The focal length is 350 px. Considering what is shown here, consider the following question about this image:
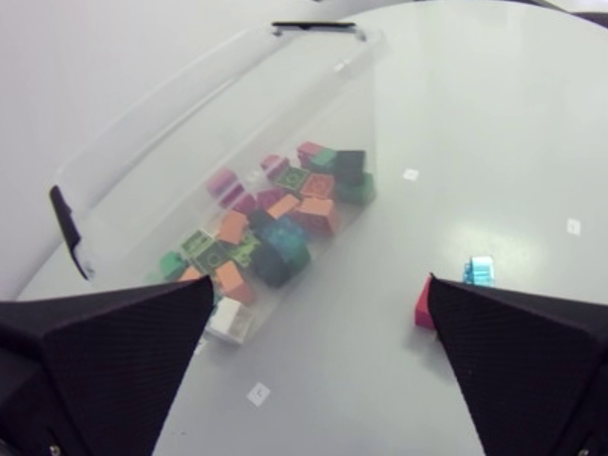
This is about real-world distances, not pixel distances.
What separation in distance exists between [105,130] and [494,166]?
0.415 m

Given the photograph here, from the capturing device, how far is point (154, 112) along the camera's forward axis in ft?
1.009

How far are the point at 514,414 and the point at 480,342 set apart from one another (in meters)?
0.021

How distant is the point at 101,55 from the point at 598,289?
741mm

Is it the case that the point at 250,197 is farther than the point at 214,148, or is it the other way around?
the point at 214,148

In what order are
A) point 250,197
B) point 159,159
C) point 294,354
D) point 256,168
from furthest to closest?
point 159,159
point 294,354
point 250,197
point 256,168

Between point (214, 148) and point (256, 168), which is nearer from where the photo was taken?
point (256, 168)

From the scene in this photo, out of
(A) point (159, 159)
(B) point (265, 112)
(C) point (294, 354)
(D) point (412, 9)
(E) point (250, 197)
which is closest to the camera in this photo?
(E) point (250, 197)

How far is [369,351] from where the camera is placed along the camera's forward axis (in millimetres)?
273

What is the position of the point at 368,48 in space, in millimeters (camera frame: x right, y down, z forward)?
(47, -134, 230)

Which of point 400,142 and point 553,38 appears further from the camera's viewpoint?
point 553,38

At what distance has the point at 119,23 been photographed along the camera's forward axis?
1.497 feet

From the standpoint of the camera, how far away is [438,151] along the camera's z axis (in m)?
0.392

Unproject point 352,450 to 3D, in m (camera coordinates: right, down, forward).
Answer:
(0.035, 0.172, 0.224)

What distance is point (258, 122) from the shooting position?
0.405 metres

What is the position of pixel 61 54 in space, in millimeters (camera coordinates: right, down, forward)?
(-396, -266, 402)

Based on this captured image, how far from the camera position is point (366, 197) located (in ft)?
1.188

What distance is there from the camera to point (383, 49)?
0.241 metres

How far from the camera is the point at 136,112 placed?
0.294m

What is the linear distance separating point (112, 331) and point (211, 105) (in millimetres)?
339

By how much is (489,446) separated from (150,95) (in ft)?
1.174

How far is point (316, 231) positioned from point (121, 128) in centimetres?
21.2

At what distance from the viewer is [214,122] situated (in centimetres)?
36.0
